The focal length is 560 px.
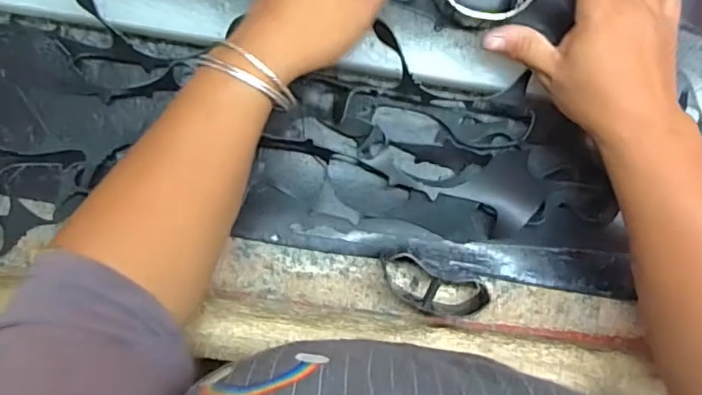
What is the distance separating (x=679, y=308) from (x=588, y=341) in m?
0.106

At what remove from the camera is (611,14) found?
14.04 inches

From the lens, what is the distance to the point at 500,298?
45.4 centimetres

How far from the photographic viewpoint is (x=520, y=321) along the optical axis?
45.5 cm

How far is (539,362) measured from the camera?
1.383ft

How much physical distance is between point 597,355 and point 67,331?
361 mm

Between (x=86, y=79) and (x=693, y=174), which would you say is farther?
(x=86, y=79)

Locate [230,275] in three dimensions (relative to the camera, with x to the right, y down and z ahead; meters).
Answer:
(-0.094, 0.061, 0.441)

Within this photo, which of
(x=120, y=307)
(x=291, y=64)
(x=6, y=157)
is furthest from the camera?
(x=6, y=157)

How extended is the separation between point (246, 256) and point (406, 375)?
202mm

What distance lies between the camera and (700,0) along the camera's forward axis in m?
0.424

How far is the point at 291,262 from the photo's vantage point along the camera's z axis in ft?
1.465

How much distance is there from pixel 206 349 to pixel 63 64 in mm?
248

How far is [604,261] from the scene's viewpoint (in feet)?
1.479

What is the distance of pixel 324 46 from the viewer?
353mm

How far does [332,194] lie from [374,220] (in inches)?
1.56

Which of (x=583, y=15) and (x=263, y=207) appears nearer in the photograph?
(x=583, y=15)

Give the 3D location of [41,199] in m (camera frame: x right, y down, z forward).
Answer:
(-0.239, 0.002, 0.435)

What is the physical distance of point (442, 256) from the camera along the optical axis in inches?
17.67

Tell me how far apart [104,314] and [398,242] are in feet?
0.733

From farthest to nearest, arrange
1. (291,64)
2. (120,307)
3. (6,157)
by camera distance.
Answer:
(6,157) → (291,64) → (120,307)

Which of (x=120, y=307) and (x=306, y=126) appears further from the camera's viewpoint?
(x=306, y=126)

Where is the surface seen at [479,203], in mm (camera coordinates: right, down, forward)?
(100, 5, 441)
